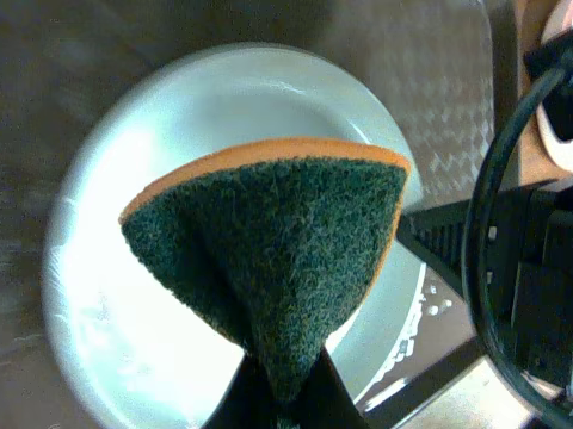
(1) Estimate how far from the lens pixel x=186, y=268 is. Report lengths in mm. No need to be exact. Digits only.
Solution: 79
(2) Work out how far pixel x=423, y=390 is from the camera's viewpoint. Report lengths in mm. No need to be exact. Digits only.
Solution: 291
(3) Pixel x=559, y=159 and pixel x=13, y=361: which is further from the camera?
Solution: pixel x=559, y=159
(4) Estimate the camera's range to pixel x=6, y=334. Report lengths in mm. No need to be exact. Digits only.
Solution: 150
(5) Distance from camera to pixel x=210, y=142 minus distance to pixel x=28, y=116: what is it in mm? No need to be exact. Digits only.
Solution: 36
